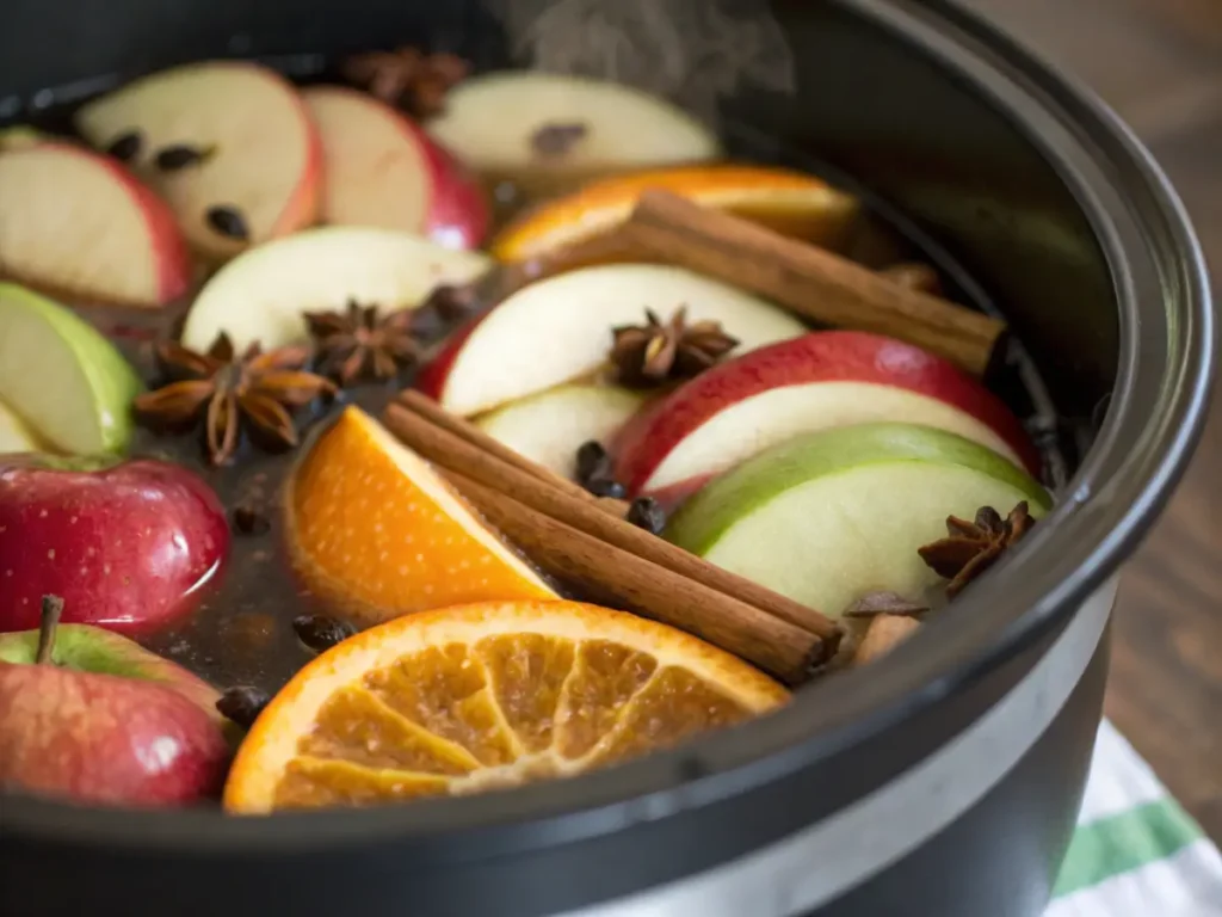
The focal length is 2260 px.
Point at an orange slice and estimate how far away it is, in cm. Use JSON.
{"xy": [485, 705], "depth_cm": 30.3}
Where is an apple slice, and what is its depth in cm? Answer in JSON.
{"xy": [808, 405], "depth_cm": 35.6}
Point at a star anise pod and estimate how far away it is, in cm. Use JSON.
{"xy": [232, 394], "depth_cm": 37.4}
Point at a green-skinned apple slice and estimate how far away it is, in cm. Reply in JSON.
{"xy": [850, 511], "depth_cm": 33.2}
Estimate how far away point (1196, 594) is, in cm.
42.9
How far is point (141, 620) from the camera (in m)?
0.339
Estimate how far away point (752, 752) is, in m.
0.258
